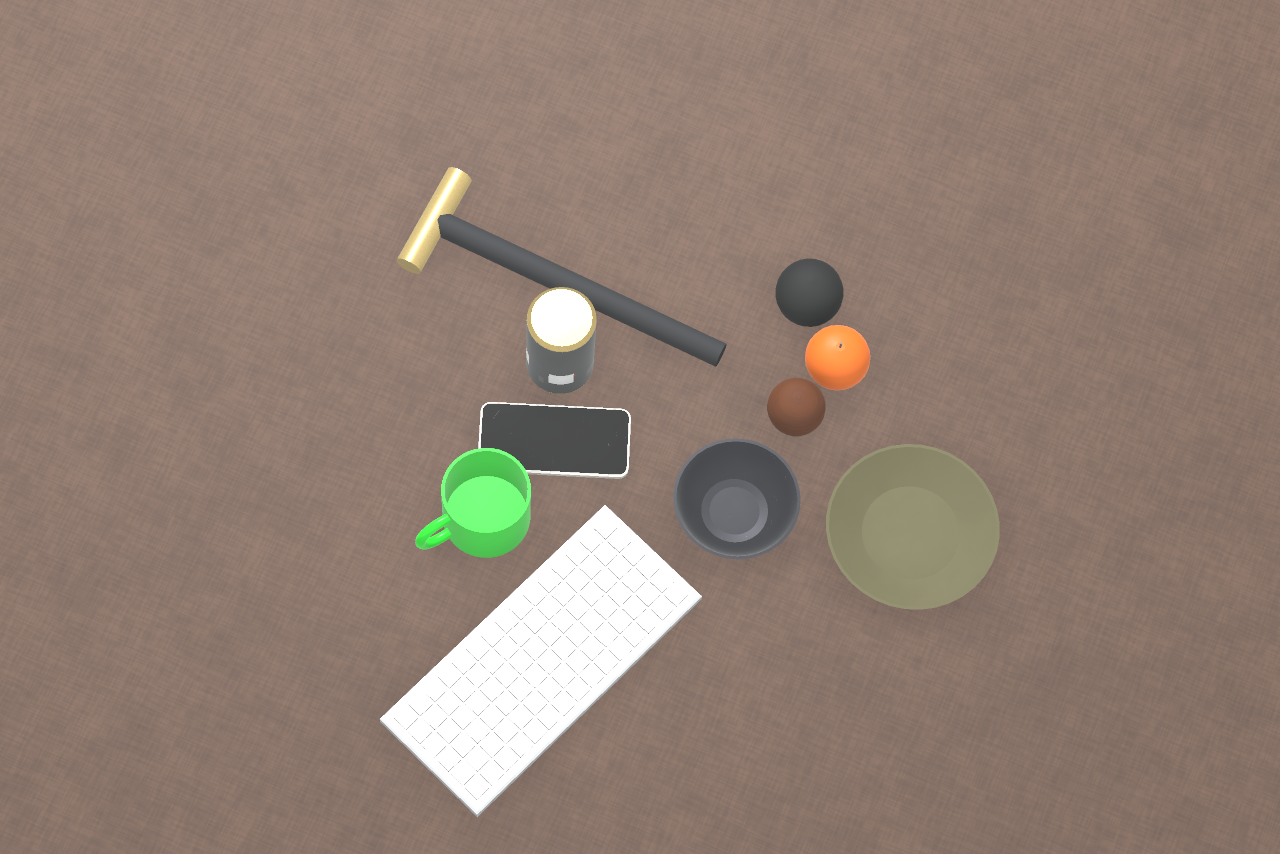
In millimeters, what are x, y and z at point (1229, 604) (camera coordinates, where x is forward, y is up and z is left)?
(3400, -171, -567)

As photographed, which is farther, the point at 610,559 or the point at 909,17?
the point at 909,17

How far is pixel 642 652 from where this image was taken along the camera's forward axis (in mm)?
3349

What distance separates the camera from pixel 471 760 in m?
3.303

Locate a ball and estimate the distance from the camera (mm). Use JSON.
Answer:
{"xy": [796, 407], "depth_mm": 3394}

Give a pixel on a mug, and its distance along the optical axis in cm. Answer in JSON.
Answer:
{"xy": [482, 505], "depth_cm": 340.3}

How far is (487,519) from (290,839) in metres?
0.362

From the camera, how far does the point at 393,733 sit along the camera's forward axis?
331.8cm

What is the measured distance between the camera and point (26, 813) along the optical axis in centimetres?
328.8

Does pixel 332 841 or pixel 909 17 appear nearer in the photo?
pixel 332 841

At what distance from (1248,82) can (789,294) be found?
54.5 centimetres

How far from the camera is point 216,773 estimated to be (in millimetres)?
3308

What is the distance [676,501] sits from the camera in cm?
337.3

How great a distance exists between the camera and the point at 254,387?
135.43 inches

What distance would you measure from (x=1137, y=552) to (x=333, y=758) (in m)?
0.797

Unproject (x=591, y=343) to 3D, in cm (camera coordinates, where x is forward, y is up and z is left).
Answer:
(336.3, 7.9, 4.6)

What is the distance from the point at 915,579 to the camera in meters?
3.393

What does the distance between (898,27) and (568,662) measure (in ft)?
2.480
